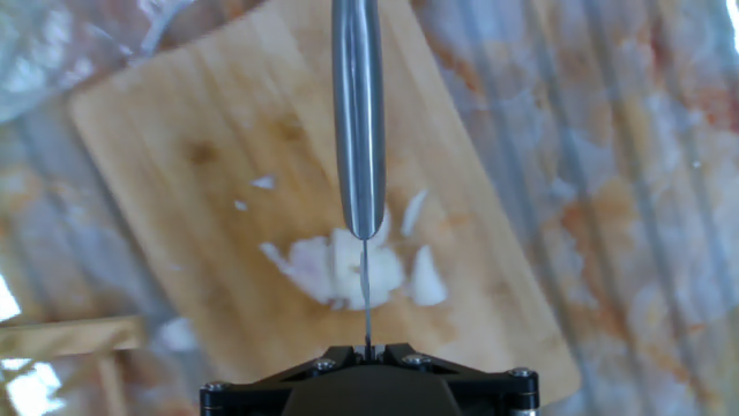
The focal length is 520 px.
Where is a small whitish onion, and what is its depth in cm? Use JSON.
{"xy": [427, 288], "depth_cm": 36.4}
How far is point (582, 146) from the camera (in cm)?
36.9
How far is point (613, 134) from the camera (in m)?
0.368
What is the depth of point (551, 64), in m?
0.361
